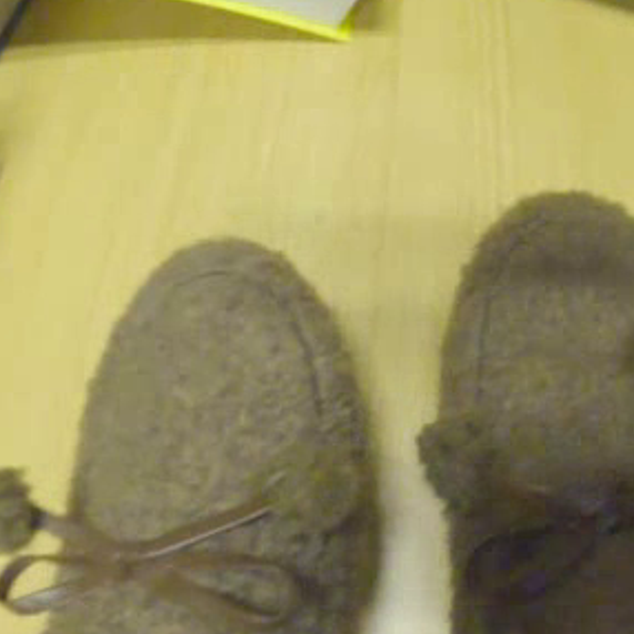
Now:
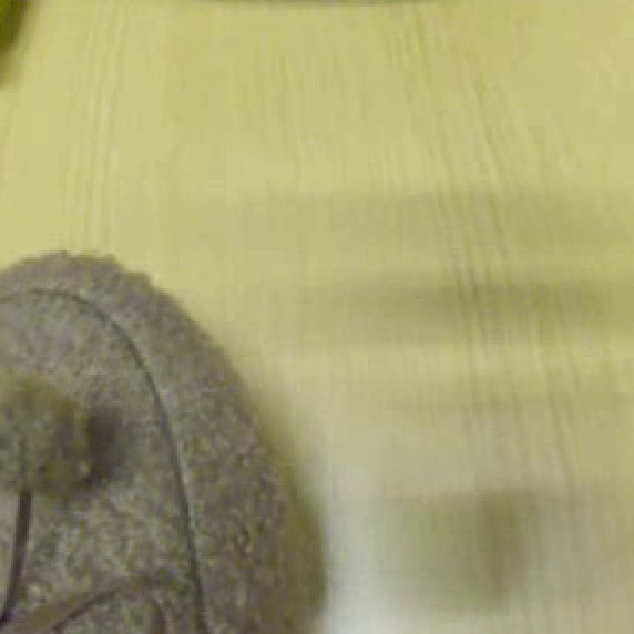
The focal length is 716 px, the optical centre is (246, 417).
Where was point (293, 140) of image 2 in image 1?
out of view
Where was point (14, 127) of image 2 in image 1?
[398, 74]
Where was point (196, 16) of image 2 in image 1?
[576, 14]
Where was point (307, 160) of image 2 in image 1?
out of view
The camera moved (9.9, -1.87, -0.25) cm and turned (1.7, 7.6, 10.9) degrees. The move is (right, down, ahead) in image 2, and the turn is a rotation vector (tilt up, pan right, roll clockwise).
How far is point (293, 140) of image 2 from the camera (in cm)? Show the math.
Same point in image 1: out of view, so can't triangulate
Depth ≈ 24.4 cm
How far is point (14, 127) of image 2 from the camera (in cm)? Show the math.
Same point in image 1: (398, 74)
Lens distortion: too large to triangulate
Depth ≈ 27.2 cm
